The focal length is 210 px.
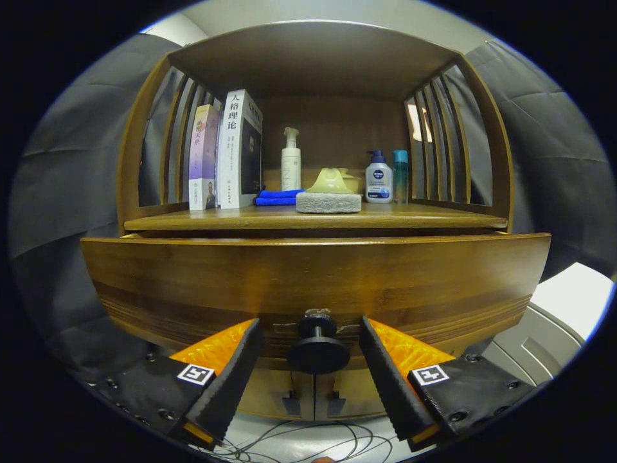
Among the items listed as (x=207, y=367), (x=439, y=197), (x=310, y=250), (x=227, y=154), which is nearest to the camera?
(x=207, y=367)

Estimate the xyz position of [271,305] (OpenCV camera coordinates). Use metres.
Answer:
(-0.028, 0.063, 0.146)

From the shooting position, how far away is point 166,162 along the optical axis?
0.966 ft

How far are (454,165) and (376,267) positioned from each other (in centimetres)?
33.8

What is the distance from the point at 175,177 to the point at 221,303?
13.22 inches

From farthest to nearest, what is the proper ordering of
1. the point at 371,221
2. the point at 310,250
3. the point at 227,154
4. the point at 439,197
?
the point at 439,197 > the point at 227,154 > the point at 371,221 > the point at 310,250

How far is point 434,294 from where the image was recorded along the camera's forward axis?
0.141 metres

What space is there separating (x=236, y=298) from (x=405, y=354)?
124mm

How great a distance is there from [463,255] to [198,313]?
22.8 cm

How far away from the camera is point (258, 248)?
0.138 meters

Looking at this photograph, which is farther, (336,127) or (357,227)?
(336,127)

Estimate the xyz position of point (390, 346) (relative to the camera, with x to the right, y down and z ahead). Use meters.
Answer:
(0.048, 0.077, 0.099)

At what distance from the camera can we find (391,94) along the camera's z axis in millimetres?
434

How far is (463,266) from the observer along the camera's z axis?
0.136 meters

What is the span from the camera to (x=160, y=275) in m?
0.148

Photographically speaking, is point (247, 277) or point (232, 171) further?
point (232, 171)

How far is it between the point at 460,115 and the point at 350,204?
1.045 ft

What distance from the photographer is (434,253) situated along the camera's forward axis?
0.441 ft

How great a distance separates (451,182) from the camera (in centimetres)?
32.4

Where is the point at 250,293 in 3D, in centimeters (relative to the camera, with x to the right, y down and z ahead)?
(-4.3, 5.2, 14.5)

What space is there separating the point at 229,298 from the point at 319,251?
3.21 inches

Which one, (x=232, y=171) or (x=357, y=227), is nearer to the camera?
(x=357, y=227)

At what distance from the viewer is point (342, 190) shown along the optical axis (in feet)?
0.723
